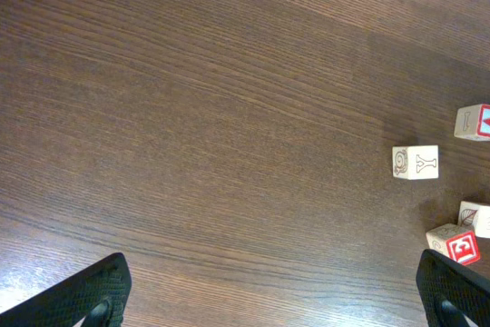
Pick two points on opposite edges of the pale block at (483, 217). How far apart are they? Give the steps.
Physical size: about 3.1 cm
Edge pixels: (481, 236), (485, 204)
Apparent size = sqrt((485 - 481)^2 + (236 - 204)^2) = 32 px
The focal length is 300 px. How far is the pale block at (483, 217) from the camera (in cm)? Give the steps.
Depth = focal length * physical size / apparent size = 300 * 3.1 / 32 = 29.1 cm
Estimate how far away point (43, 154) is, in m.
0.262
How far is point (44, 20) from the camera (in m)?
0.258
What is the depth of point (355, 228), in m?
0.297
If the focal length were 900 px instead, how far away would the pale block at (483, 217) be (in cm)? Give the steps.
Depth = focal length * physical size / apparent size = 900 * 3.1 / 32 = 87.2 cm
